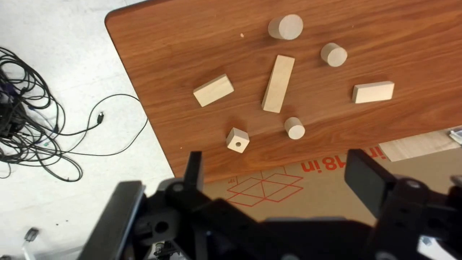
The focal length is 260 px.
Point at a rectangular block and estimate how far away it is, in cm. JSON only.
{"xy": [273, 99], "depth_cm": 44.7}
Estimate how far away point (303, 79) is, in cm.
44.0
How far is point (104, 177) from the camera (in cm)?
146.4
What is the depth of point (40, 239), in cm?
168.4
